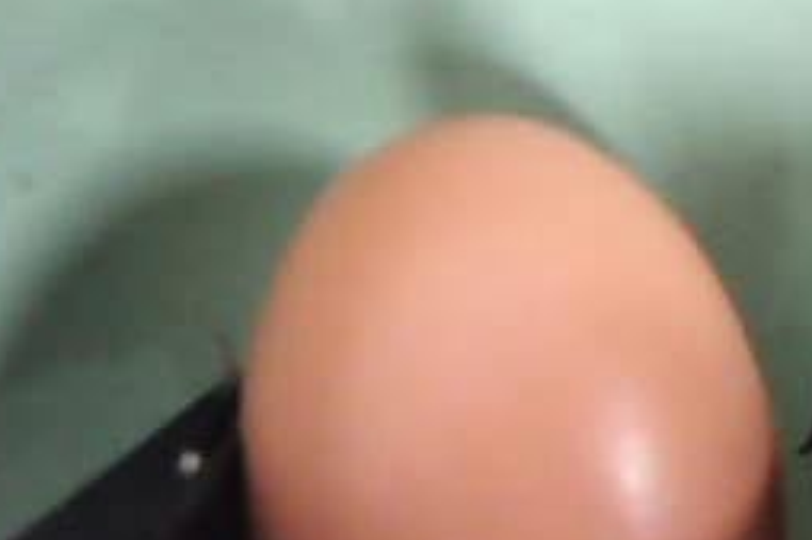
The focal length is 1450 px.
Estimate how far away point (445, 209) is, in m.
0.12
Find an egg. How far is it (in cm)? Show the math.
Location: (506, 420)
Endpoints: (252, 494), (779, 463)
Size in pixels = sqrt((779 - 252)^2 + (494 - 463)^2) = 528 px
Real size ≈ 4.0 cm
Depth = focal length * real size / size in pixels = 1450 * 4.0 / 528 = 11.0 cm
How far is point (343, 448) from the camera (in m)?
0.10
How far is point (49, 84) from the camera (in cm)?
12.1
